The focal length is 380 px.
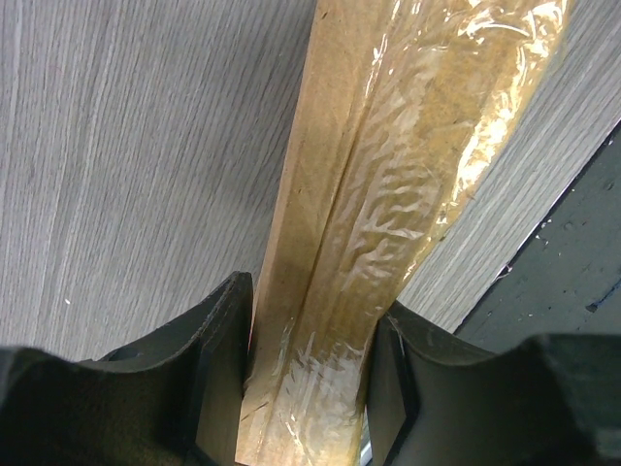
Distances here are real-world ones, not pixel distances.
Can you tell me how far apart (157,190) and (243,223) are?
0.150 ft

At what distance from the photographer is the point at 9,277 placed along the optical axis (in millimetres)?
213

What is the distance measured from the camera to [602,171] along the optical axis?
0.614ft

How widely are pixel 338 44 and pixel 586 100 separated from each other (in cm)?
14.6

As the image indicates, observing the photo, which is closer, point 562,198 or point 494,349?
point 562,198

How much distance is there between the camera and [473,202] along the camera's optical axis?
194 mm

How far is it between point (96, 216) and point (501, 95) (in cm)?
19.2

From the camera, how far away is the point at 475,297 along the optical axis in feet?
0.72

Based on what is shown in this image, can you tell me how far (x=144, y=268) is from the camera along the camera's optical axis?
21.0cm

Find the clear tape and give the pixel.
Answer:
(408,175)

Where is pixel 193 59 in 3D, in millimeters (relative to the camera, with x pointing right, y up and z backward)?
(-52, 77, -166)

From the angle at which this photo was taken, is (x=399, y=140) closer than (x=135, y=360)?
No

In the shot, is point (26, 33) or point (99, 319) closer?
point (26, 33)

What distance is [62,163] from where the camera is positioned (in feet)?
0.61

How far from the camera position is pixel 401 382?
3.13 inches

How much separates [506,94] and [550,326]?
0.19 metres

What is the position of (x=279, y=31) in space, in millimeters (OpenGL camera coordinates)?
(-13, 87, -161)

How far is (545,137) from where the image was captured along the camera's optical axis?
18.0 cm
